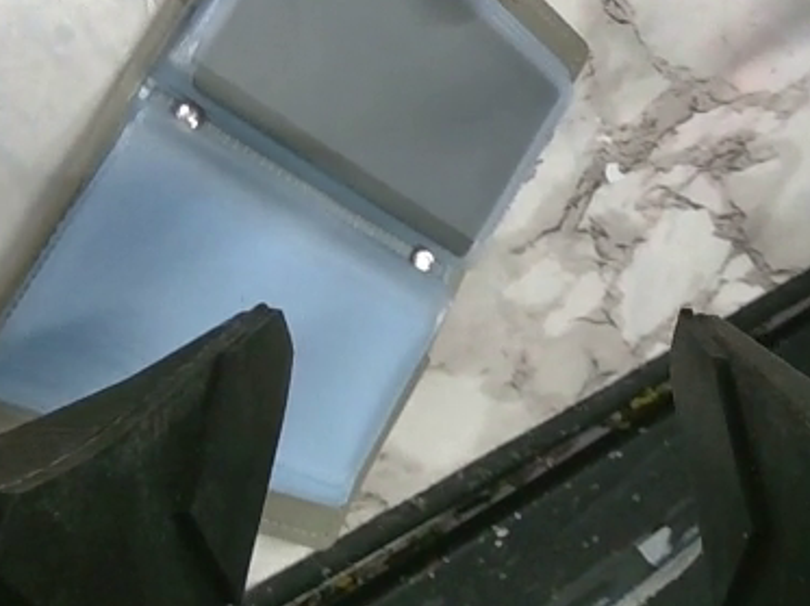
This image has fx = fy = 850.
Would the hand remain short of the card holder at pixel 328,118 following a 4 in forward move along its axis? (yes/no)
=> No
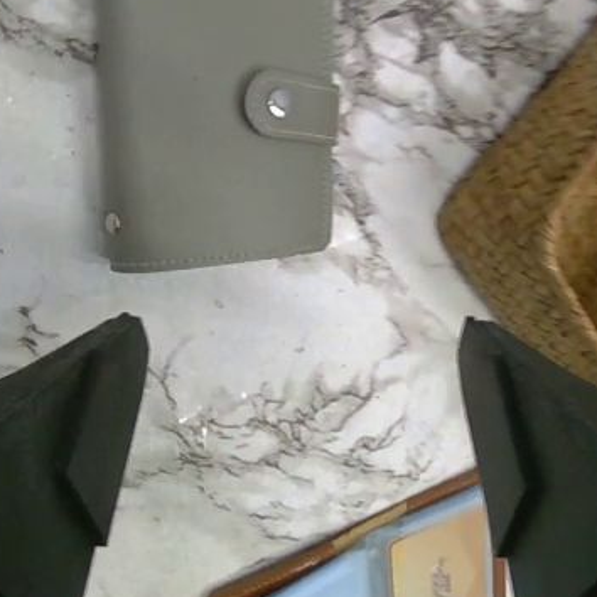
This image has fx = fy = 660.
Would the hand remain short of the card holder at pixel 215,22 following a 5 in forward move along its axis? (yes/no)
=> No
